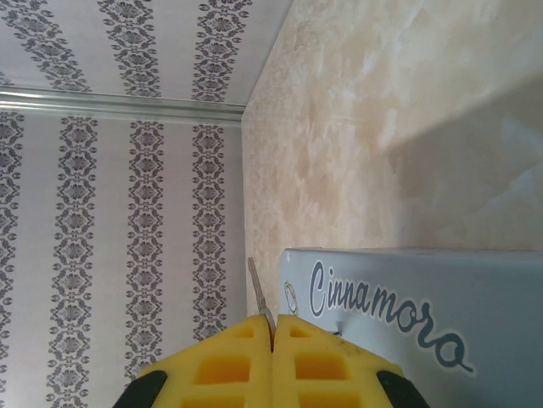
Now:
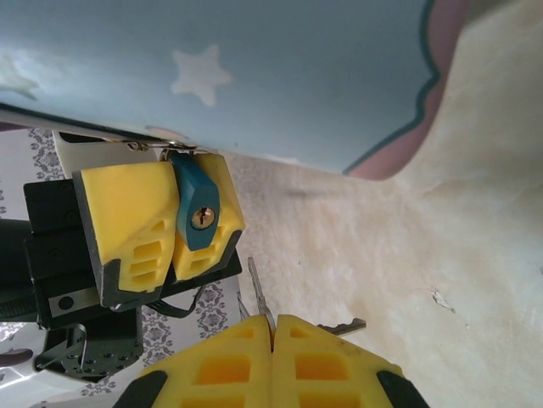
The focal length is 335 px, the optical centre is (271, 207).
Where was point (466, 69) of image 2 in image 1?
out of view
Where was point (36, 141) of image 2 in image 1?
[60, 261]
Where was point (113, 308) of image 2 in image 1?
out of view
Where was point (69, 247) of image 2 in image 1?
out of view
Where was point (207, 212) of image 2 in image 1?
out of view
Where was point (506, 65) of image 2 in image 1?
out of view
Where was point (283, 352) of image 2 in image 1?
on the gripper
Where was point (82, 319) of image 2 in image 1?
out of view
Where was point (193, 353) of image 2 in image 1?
on the gripper
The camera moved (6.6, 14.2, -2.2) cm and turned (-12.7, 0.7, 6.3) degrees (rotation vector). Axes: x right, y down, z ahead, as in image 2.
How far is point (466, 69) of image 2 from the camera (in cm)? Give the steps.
Same point in image 1: out of view, so can't triangulate
Depth ≈ 10.9 cm
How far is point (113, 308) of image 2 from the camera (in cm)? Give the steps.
Same point in image 1: out of view, so can't triangulate
Depth ≈ 14.4 cm
